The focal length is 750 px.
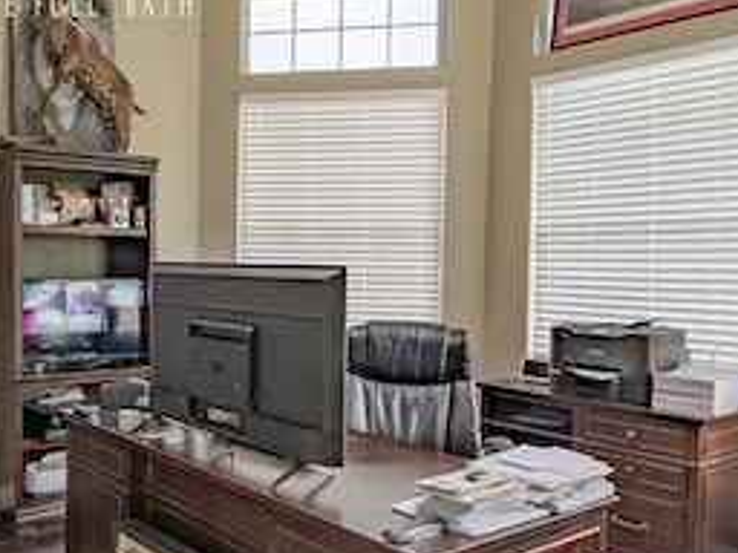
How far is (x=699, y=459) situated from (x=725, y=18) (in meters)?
2.03

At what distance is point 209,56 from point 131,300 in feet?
5.64

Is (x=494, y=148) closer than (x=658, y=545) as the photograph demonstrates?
No

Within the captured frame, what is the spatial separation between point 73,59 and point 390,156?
6.54ft

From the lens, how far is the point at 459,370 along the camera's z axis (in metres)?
2.92

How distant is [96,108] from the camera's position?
13.6 ft

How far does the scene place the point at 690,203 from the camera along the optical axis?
4190 millimetres

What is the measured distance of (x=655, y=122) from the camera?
14.0 feet

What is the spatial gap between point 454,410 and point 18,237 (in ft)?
7.50

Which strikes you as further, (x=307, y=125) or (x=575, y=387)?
(x=307, y=125)

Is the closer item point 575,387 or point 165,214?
point 575,387

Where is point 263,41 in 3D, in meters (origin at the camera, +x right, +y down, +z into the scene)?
(-0.72, -1.52, 4.87)

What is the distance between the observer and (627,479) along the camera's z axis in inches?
144

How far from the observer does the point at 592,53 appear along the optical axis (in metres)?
4.45

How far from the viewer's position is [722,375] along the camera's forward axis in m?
3.58

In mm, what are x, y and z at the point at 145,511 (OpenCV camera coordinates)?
(-754, 791, 2411)

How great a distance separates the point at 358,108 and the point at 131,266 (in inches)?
67.5

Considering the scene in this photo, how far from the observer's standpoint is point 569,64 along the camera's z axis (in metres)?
4.52

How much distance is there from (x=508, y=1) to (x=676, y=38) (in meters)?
0.97

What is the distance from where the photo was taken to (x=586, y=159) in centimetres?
451

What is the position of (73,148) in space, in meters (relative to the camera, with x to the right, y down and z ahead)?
(-1.62, -0.71, 3.85)
